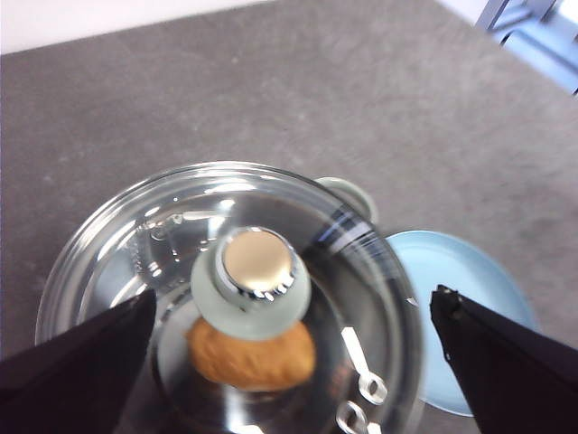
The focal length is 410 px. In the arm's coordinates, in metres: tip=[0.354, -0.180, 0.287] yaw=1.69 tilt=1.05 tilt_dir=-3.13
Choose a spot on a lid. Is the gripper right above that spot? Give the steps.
Lid: pixel (223, 216)
Where the gripper would land: below the image
Offset right in the image ≈ -0.034 m
Offset up in the image ≈ 0.153 m
Image right, in the arm's axes = (cos(yaw), sin(yaw)) = (cos(1.69), sin(1.69)) = (-0.119, 0.993)
Image up, in the arm's axes = (-sin(yaw), cos(yaw)) = (-0.993, -0.119)
Move = offset right · image right + offset up · image up = -0.034 · (-0.119, 0.993) + 0.153 · (-0.993, -0.119) = (-0.148, -0.052) m
Goal = tip + move = (0.354, -0.180) + (-0.148, -0.052) = (0.206, -0.232) m
Distance to move = √((-0.148)² + (-0.052)²) = 0.157 m
Lined up (within 0.02 m)? 0.157 ≥ 0.02, so no
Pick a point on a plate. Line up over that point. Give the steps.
Plate: pixel (434, 258)
Where the gripper would land: below the image
Offset right in the image ≈ 0.217 m
Offset up in the image ≈ 0.211 m
Image right, in the arm's axes = (cos(yaw), sin(yaw)) = (cos(1.69), sin(1.69)) = (-0.119, 0.993)
Image up, in the arm's axes = (-sin(yaw), cos(yaw)) = (-0.993, -0.119)
Move = offset right · image right + offset up · image up = 0.217 · (-0.119, 0.993) + 0.211 · (-0.993, -0.119) = (-0.235, 0.190) m
Goal = tip + move = (0.354, -0.180) + (-0.235, 0.190) = (0.119, 0.010) m
Distance to move = √((-0.235)² + 0.190²) = 0.302 m
Lined up already (within 0.02 m)? 0.302 ≥ 0.02, so no
